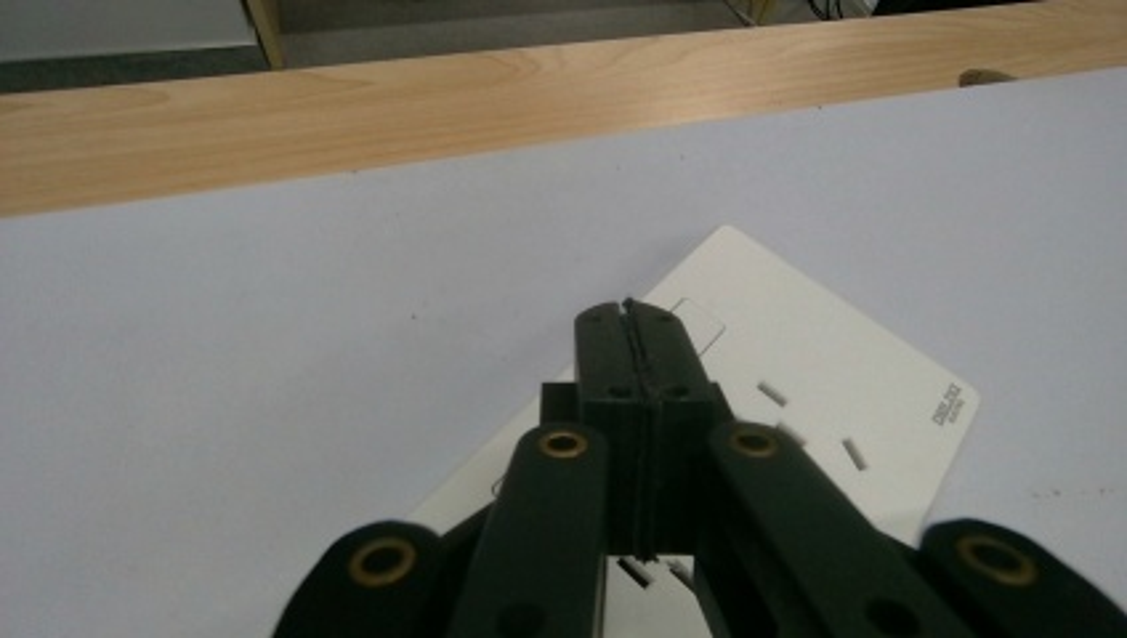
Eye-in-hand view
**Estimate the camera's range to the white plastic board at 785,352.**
Roughly 153 millimetres

